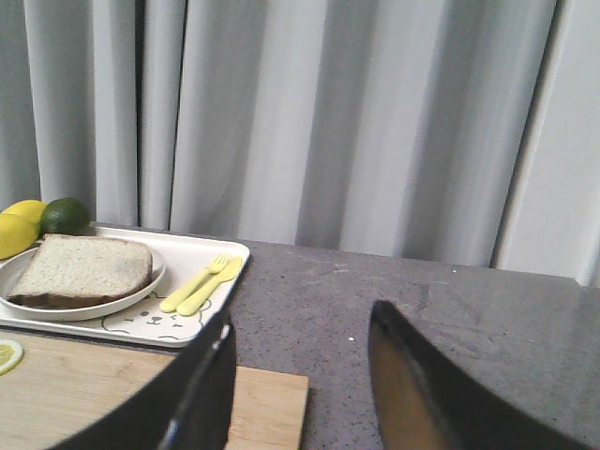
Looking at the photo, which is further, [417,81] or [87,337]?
[417,81]

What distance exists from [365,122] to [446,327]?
13.48 inches

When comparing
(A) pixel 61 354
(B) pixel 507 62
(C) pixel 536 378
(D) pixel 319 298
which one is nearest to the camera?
(A) pixel 61 354

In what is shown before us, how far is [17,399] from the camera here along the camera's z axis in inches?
15.38

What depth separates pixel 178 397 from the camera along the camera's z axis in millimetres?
76

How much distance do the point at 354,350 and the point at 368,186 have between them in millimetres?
325

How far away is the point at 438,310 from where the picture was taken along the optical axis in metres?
0.615

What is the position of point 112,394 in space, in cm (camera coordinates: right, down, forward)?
(-16.0, 15.6, 40.5)

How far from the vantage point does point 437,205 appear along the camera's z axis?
2.530ft

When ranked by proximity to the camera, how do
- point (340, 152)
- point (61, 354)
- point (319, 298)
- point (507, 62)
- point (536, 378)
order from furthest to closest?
point (340, 152) > point (507, 62) > point (319, 298) > point (536, 378) > point (61, 354)

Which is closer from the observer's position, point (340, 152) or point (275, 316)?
point (275, 316)

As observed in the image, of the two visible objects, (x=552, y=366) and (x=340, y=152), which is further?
(x=340, y=152)

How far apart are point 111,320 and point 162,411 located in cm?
50.5

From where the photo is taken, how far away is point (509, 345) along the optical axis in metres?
0.551

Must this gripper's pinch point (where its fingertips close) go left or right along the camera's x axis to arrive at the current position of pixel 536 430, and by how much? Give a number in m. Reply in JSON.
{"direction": "right", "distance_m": 0.029}

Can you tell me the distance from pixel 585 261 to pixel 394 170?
0.324m

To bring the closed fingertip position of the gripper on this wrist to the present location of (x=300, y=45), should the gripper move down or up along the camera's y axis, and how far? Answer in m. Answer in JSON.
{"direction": "up", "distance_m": 0.283}

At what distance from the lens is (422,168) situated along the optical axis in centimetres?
73.2

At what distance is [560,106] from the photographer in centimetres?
65.4

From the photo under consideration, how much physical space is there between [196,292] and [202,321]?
61 millimetres

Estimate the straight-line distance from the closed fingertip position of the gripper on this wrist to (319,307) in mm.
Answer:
493

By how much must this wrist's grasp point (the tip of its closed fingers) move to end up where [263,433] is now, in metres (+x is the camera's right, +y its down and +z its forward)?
(-0.030, 0.144, 0.257)

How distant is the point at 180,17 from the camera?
0.682m

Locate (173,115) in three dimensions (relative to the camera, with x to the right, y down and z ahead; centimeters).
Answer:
(-19.5, -15.6, 73.2)

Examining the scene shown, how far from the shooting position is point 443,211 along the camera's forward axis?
0.774 metres

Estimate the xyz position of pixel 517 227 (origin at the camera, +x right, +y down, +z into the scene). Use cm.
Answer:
(34.0, 2.0, 71.9)

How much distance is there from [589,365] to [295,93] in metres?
0.524
